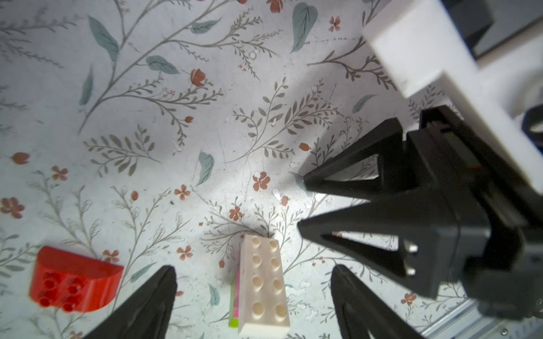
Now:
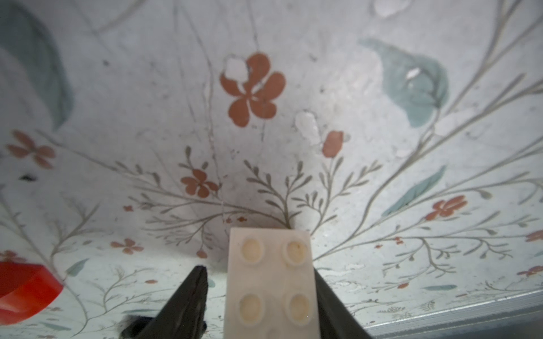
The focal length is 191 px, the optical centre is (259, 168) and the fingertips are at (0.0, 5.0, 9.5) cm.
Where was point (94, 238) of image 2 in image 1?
[171, 243]
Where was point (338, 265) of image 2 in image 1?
[296, 282]
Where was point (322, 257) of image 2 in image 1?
[286, 272]
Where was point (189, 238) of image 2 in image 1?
[220, 248]
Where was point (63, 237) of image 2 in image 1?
[155, 242]
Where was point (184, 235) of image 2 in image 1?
[218, 245]
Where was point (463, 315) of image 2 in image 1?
out of view
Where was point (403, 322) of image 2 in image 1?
out of view
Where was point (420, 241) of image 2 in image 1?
[332, 261]
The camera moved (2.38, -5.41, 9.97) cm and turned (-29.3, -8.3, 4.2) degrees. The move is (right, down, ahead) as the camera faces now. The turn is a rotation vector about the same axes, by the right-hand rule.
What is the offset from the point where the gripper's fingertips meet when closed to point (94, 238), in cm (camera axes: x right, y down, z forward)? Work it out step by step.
Same point in image 1: (171, 243)
Lens distortion: small
Without the rotation = (171, 243) rotated by (29.3, 8.3, -4.2) degrees = (209, 145)
Parallax in x = 209 − 94 = 115 px
Pixels from centre = 209 − 259 = -50 px
Depth = (focal length × move right − pixels from centre × move ahead) ÷ parallax = (191 × 2.38 − (-50) × 9.97) ÷ 115 = (454.58 − (-498.5)) ÷ 115 = 953.08 ÷ 115 = 8.3 cm
Right of the camera = (x − centre x) × depth ÷ focal length = (94 − 259) × 8.3 ÷ 191 = -7.2 cm
Down from the camera = (y − centre y) × depth ÷ focal length = (238 − 168) × 8.3 ÷ 191 = 3.0 cm
From the fingertips = (right, down, depth) − fingertips = (-7.2, 3.0, 8.3) − (0.0, 5.0, 9.5) = (-7.2, -2.0, -1.2) cm
If I closed now, would that point be between the fingertips? no
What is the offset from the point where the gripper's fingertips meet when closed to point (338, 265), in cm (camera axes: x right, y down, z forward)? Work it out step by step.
Same point in image 1: (296, 282)
Lens distortion: small
Without the rotation = (296, 282) rotated by (29.3, 8.3, -4.2) degrees = (323, 171)
Parallax in y = 171 − 265 = -94 px
Pixels from centre = 171 − 168 = 3 px
Depth = (focal length × move down − pixels from centre × move ahead) ÷ parallax = (191 × (-5.41) − 3 × 9.97) ÷ (-94) = (-1033.31 − 29.91) ÷ (-94) = -1063.22 ÷ (-94) = 11.3 cm
Right of the camera ≈ 4.7 cm
Down from the camera ≈ 5.4 cm
From the fingertips = (right, down, depth) − fingertips = (4.7, 5.4, 11.3) − (0.0, 5.0, 9.5) = (4.7, 0.4, 1.8) cm
If I closed now, would that point be between the fingertips? maybe
